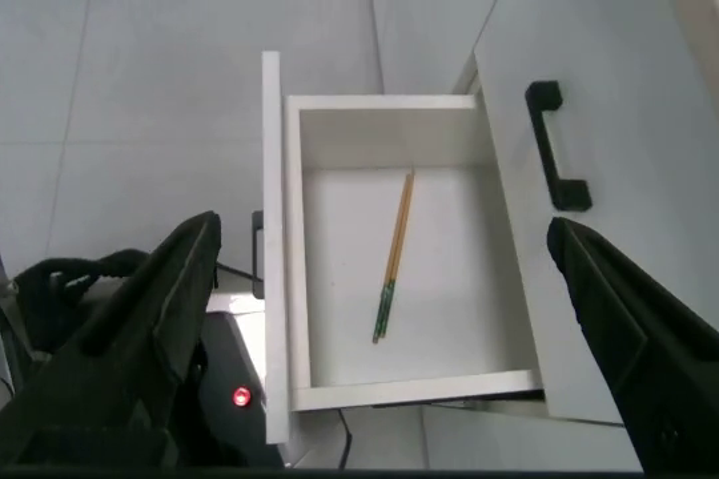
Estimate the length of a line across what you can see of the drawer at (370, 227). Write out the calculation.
True size ≈ 33.1 cm
Edges: (347, 96), (402, 402)
Size in the image = √((402 − 347)² + (402 − 96)²) = 311 px
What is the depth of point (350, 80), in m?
1.070
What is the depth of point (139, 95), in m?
1.051
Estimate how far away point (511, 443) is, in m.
0.400
